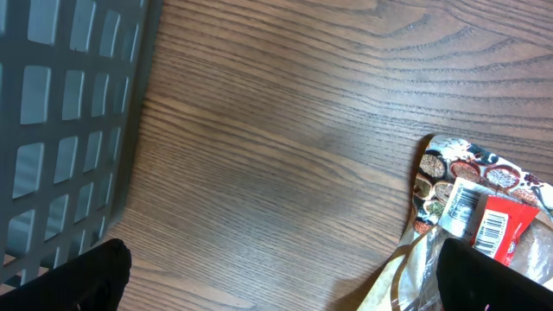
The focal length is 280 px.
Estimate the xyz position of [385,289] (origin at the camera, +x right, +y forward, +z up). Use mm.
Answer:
(94, 244, -117)

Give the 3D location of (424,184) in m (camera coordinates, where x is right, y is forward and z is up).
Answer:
(0.113, 0.215, -0.022)

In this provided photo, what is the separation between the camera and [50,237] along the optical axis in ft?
0.557

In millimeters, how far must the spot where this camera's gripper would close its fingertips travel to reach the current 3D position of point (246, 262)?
180

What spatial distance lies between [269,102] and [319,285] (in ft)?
0.562

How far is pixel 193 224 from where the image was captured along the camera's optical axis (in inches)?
10.27

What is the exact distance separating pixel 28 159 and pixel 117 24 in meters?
0.180

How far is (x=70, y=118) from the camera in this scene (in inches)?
6.23

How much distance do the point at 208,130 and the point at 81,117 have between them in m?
0.096

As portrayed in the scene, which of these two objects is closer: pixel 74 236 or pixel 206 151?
pixel 74 236

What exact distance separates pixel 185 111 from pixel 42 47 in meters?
0.120

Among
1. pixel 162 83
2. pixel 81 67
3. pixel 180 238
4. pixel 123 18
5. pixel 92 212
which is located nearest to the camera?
pixel 81 67

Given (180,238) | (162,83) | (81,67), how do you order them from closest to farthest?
(81,67), (162,83), (180,238)

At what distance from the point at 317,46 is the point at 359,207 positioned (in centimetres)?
13.7

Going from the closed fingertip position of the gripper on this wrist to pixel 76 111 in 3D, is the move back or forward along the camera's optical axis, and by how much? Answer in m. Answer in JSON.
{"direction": "forward", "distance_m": 0.067}

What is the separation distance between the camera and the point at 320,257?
0.826 feet

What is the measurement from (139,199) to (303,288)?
0.572 feet

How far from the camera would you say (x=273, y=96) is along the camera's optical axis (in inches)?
9.09

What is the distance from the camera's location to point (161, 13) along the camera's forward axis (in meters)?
0.229

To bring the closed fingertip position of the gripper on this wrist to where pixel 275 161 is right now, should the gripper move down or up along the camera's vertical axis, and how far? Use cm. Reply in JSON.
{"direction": "up", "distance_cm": 3.0}

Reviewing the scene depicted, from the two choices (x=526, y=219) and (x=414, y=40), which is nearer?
(x=526, y=219)

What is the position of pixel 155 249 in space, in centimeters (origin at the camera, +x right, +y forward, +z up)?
(-11.9, 27.1, -9.0)

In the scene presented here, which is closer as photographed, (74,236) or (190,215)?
(74,236)

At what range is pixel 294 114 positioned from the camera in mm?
231

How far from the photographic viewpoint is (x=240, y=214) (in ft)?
0.831

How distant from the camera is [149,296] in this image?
28.3 centimetres

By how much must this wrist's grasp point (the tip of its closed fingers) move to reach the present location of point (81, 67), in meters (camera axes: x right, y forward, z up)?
(-0.107, 0.057, 0.082)
